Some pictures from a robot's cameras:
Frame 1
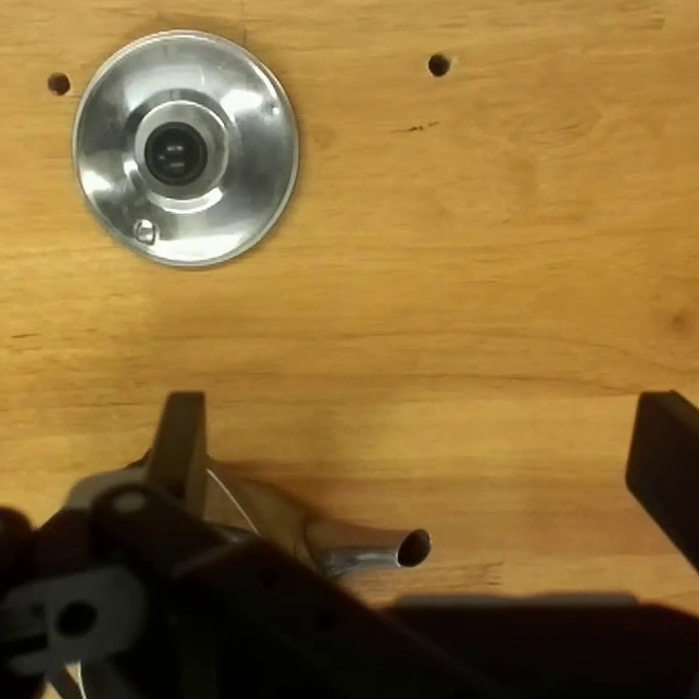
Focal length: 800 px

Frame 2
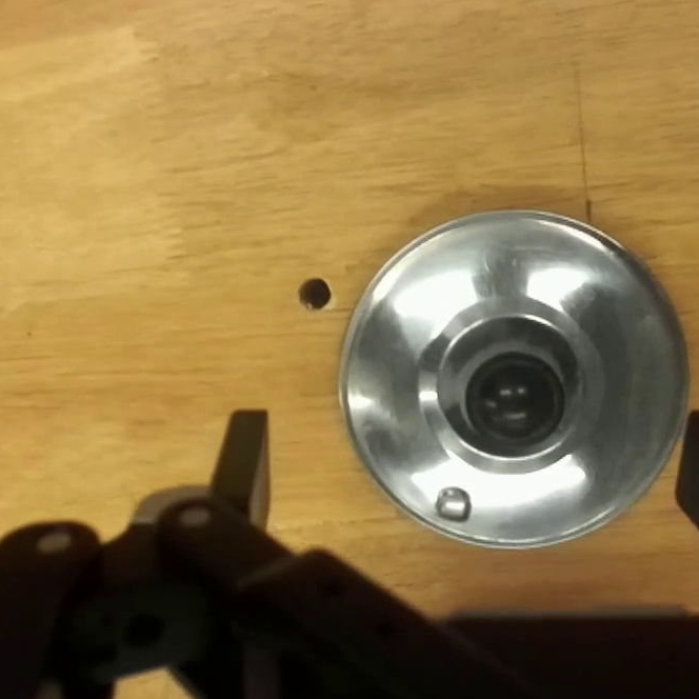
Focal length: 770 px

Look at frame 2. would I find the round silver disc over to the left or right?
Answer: Right.
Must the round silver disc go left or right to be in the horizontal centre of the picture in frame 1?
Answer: Right.
